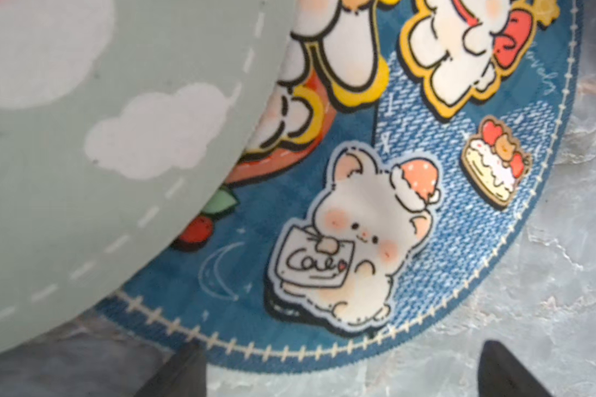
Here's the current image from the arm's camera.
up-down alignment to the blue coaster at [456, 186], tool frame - up by 2 cm
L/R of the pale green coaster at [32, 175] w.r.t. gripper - left
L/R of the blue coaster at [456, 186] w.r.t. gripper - right
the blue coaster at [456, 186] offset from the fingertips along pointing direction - 5 cm
